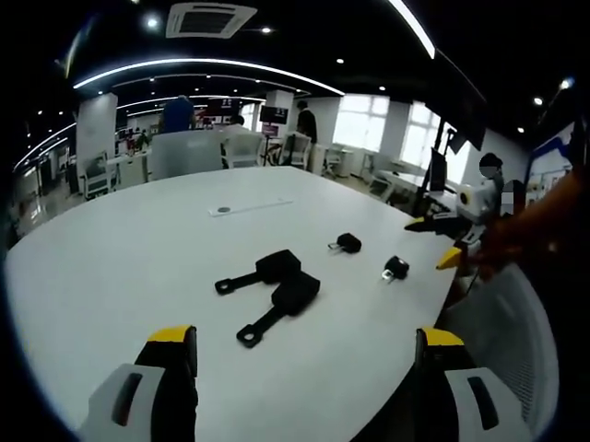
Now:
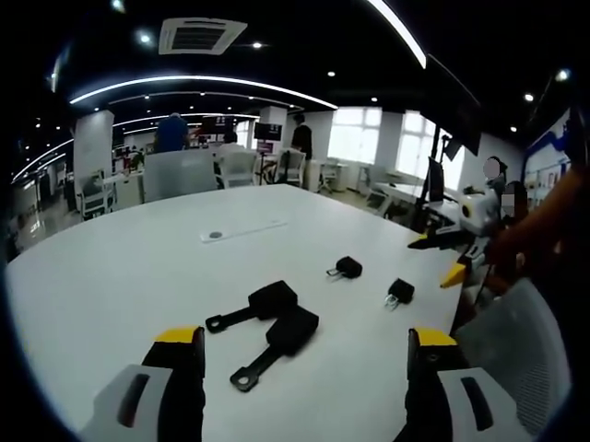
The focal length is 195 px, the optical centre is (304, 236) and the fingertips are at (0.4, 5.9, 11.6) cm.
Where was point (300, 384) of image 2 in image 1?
[301, 342]
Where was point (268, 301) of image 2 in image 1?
[274, 267]
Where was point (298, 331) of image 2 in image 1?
[300, 295]
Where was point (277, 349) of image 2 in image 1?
[281, 310]
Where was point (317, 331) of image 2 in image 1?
[318, 295]
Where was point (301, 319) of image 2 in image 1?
[304, 283]
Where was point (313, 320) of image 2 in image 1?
[315, 285]
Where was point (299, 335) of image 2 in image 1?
[302, 298]
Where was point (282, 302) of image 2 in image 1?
[287, 268]
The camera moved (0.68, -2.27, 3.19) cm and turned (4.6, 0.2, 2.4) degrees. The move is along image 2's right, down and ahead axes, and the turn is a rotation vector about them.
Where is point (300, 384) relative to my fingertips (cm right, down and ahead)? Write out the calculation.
Same point in image 1: (301, 342)
Lens distortion: too large to triangulate
Depth ≈ 19.3 cm
Right of the camera ≈ -0.5 cm
Down from the camera ≈ 18.5 cm
From the fingertips = (right, down, depth) - fingertips = (-0.5, 18.5, 19.3) - (0.4, 5.9, 11.6) = (-0.9, 12.6, 7.7) cm
Between the fingers? no
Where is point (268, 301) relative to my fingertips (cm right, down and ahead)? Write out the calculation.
Same point in image 1: (274, 267)
Lens distortion: too large to triangulate
Depth ≈ 29.3 cm
Right of the camera ≈ -5.6 cm
Down from the camera ≈ 10.3 cm
From the fingertips = (right, down, depth) - fingertips = (-5.6, 10.3, 29.3) - (0.4, 5.9, 11.6) = (-6.0, 4.4, 17.7) cm
Between the fingers? no
